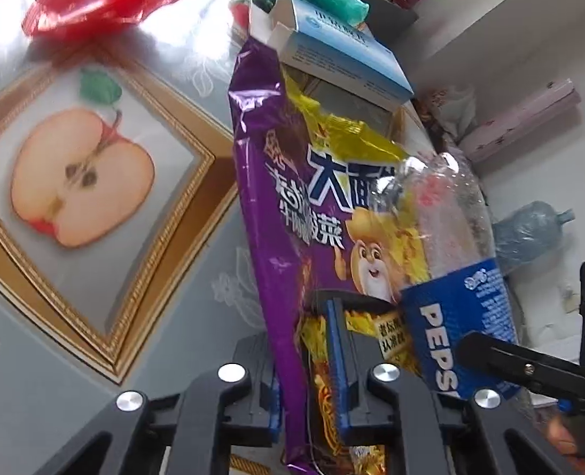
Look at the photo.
| estimated depth of the point at (160,355) | 0.118 meters |
| 3D dist the point at (178,247) to the point at (563,139) | 1.791 meters |
| nearer of the point at (196,71) and the point at (88,148) | The point at (88,148) |
